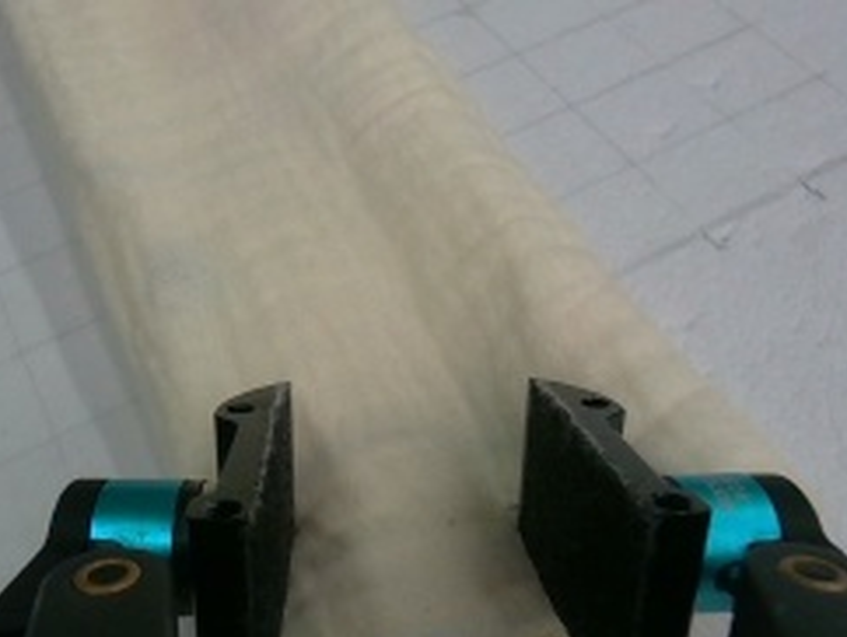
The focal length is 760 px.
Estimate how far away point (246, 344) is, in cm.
12.0
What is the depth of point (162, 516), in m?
0.08
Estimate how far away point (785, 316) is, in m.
0.13
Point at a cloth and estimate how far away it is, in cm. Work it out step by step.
Location: (334, 253)
Edge pixels: (144, 402), (568, 227)
Size in the image = sqrt((568 - 144)^2 + (402 - 227)^2) = 459 px
True size: about 8.1 cm
Depth = focal length * true size / size in the image = 760 * 8.1 / 459 = 13.4 cm
